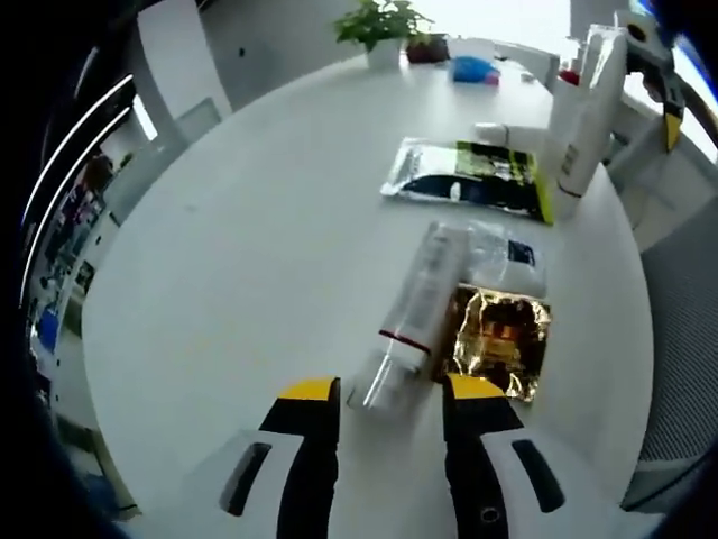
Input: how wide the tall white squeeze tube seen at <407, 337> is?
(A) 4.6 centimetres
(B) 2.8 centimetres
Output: B
